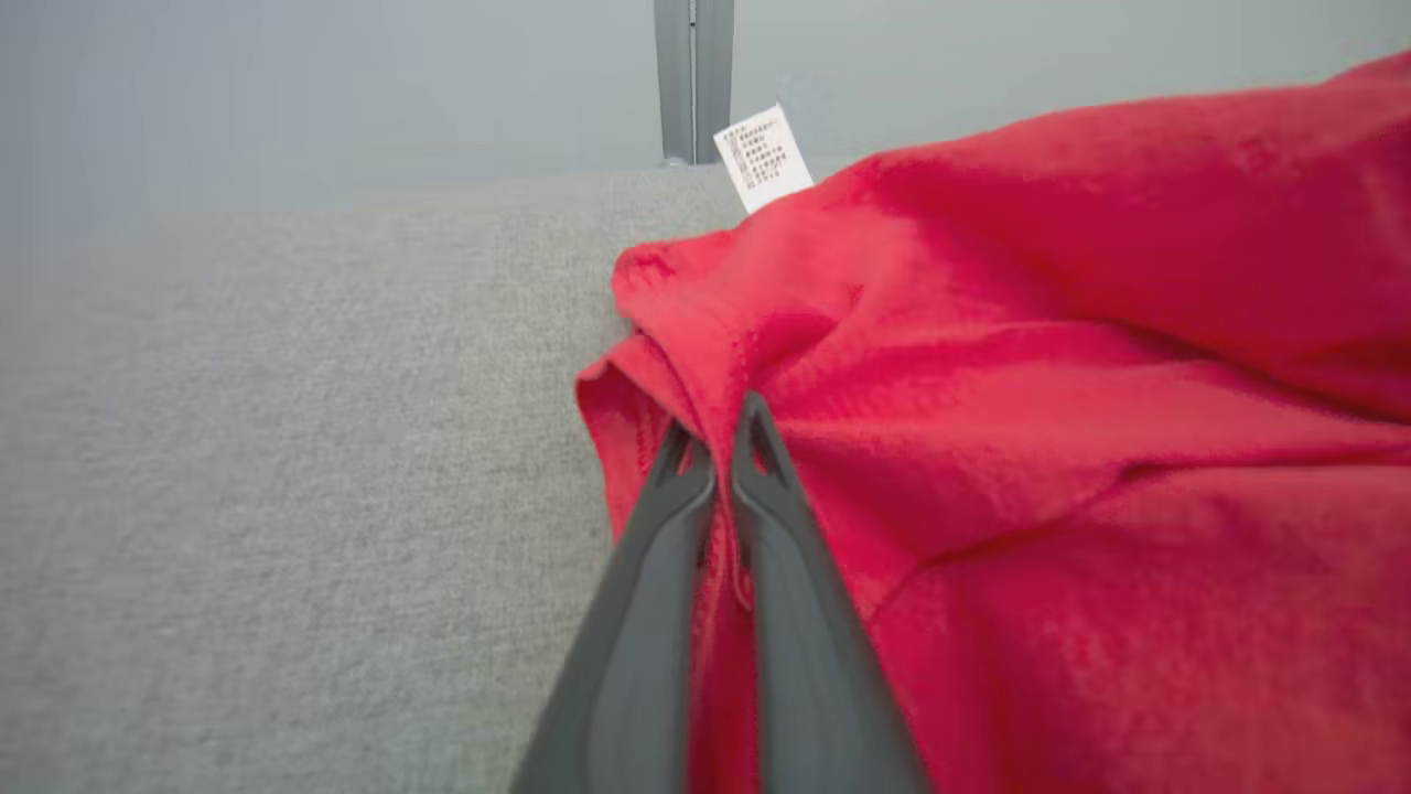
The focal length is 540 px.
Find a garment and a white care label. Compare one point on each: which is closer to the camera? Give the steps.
Garment: at (1061, 326), depth ~ 14.4 cm
White care label: at (756, 145), depth ~ 18.7 cm
Depths: 14.4 < 18.7
Closer to the camera: garment
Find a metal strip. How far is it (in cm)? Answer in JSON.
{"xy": [678, 125], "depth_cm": 56.4}
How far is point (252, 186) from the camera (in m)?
0.531
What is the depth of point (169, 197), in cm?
52.2
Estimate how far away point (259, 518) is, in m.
0.129
